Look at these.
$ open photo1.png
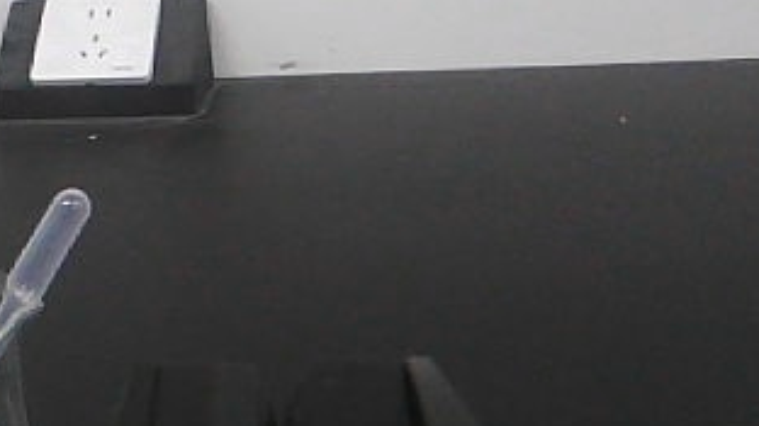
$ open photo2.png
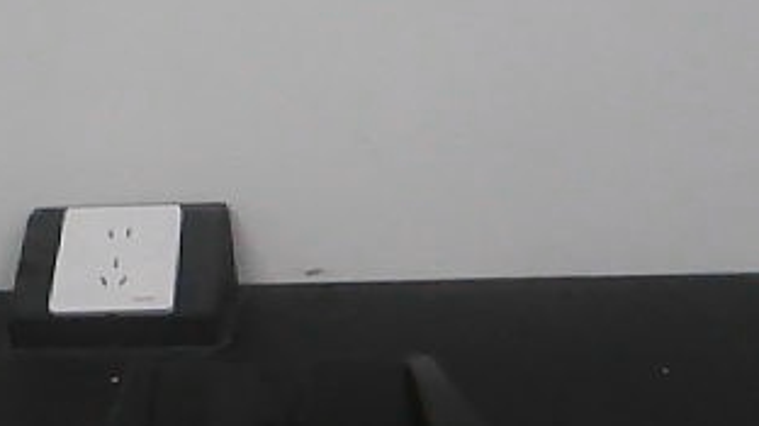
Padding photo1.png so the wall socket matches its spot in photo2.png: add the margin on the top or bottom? top
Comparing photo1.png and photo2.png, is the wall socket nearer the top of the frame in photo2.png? no
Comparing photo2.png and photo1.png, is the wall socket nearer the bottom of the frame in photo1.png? no
